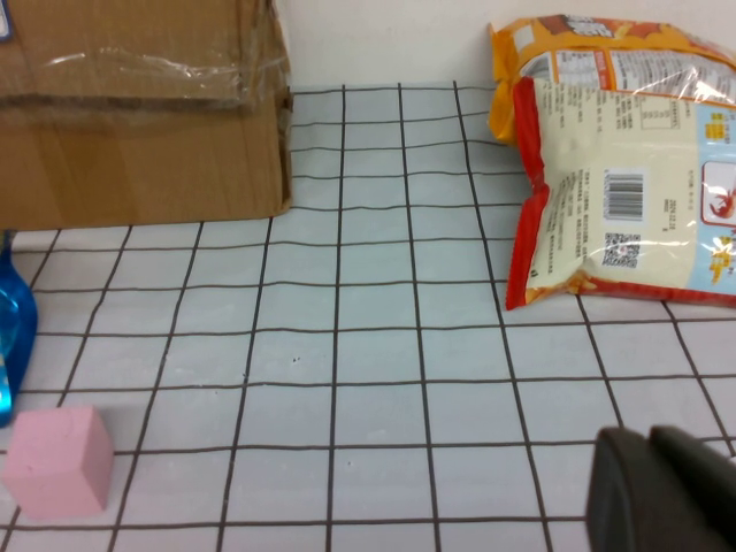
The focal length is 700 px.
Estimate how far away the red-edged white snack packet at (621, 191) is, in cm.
42.6
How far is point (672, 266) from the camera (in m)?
0.40
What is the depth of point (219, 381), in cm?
38.6
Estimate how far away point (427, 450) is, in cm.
35.4
